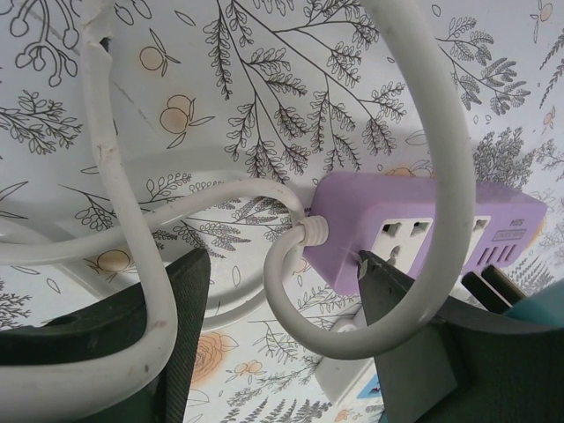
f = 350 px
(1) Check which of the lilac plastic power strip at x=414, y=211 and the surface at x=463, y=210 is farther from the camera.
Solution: lilac plastic power strip at x=414, y=211
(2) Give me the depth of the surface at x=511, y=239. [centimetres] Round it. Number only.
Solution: 21
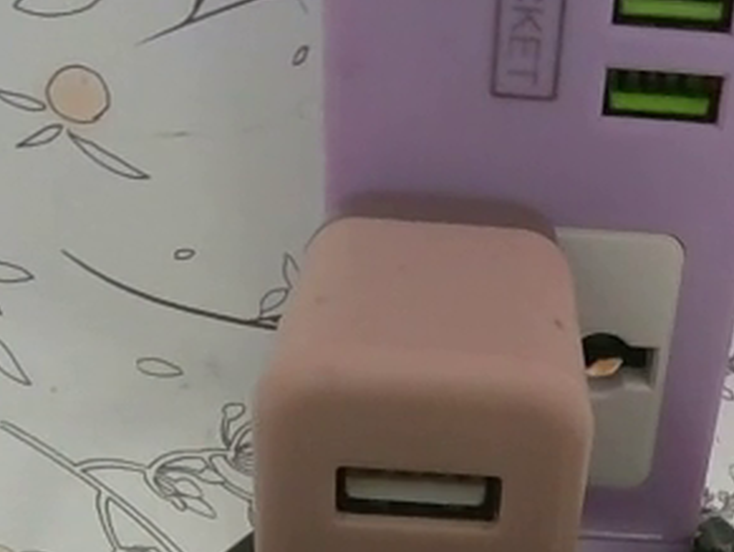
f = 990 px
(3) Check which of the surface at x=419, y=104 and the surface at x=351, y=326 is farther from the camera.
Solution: surface at x=419, y=104
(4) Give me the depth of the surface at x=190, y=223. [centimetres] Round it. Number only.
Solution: 15
